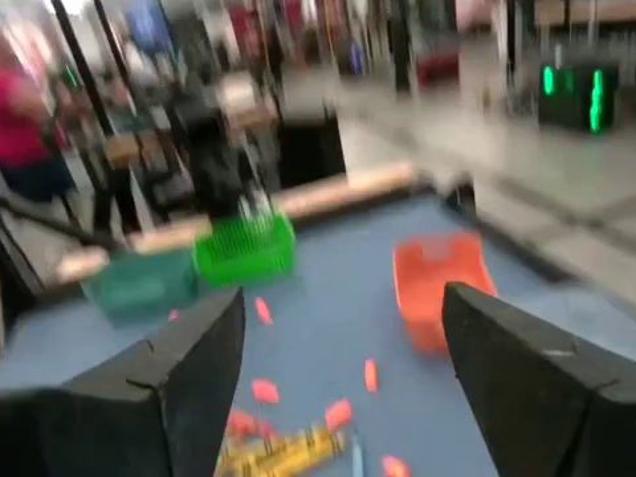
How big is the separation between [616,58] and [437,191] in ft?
9.980

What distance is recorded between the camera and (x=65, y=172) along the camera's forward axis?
2.305 metres

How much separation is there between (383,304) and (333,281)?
9.2 centimetres

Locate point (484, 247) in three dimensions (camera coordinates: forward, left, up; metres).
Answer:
(0.604, -0.229, -0.012)

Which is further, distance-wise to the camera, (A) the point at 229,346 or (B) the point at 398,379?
(B) the point at 398,379

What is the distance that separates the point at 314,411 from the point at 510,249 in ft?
1.126

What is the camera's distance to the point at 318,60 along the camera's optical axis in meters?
4.565

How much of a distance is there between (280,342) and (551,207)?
2261mm

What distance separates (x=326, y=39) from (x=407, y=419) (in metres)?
4.653

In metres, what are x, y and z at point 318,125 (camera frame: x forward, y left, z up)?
(2.170, -0.001, 0.567)

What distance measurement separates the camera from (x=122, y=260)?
26.60 inches

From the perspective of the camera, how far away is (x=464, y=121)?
3947 mm

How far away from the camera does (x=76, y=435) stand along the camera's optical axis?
41mm

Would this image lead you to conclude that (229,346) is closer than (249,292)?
Yes

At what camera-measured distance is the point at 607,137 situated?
302.2 centimetres

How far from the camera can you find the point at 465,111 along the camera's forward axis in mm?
4148

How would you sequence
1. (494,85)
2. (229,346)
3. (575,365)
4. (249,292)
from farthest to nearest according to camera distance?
(494,85), (249,292), (229,346), (575,365)

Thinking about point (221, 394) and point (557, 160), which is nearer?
point (221, 394)

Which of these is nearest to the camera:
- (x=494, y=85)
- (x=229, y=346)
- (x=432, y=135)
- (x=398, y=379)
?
(x=229, y=346)

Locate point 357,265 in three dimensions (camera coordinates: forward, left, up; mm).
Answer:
(623, -55, -39)

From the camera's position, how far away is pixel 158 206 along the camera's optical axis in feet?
1.702

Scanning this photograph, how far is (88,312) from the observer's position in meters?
0.660

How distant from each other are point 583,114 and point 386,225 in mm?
3100
